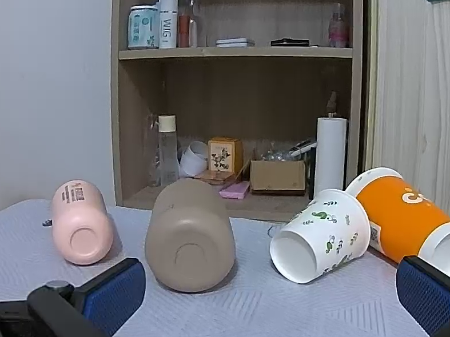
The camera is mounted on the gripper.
> Which direction, as seen by the camera, would carry the orange paper cup at pixel (406, 225) away from the white floral paper cup at pixel (330, 233) rather than toward it: right or left?
right
> For a person facing the camera, which one is on their left, the white floral paper cup at pixel (330, 233) or the orange paper cup at pixel (406, 225)?
the orange paper cup
